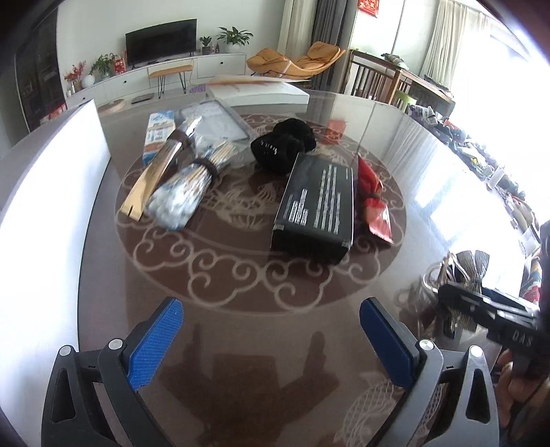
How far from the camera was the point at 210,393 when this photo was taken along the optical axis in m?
0.11

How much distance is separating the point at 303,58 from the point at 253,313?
2.57 m

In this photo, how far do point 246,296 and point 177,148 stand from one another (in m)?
0.17

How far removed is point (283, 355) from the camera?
12.8cm

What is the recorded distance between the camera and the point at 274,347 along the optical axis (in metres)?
0.13

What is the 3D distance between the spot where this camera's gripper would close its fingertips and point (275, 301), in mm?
23

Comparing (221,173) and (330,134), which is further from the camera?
(330,134)

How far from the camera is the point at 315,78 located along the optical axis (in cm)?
205.3

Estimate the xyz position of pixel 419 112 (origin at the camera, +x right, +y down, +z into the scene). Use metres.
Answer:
(0.705, -0.590, 0.675)

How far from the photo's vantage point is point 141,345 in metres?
0.07

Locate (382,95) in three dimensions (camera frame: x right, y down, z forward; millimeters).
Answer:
(1162, -1473, 1588)

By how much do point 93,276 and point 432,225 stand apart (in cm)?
38.9

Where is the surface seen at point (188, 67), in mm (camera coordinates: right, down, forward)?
(-894, -1896, 1644)

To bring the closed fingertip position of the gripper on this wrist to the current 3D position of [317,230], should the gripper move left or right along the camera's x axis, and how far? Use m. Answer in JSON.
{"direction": "right", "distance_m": 0.034}

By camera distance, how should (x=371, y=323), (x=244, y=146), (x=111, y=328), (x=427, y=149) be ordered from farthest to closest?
(x=427, y=149), (x=244, y=146), (x=111, y=328), (x=371, y=323)

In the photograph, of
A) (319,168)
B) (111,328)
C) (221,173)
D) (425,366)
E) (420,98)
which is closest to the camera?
(425,366)

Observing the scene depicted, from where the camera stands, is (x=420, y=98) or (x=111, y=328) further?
(x=420, y=98)

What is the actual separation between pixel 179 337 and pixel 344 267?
14.1 cm

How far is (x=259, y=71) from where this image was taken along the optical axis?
1.55m

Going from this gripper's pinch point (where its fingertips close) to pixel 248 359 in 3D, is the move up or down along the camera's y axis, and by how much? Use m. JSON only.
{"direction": "down", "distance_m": 0.045}

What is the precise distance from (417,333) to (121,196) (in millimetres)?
329

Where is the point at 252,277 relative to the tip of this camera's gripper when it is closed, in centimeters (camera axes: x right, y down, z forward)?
(-1.3, -0.5, 2.8)

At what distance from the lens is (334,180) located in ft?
0.60

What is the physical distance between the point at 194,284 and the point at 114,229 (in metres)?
0.10

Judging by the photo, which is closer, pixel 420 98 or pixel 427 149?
pixel 427 149

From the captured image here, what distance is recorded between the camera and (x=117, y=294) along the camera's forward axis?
0.440ft

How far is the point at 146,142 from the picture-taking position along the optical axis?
0.710ft
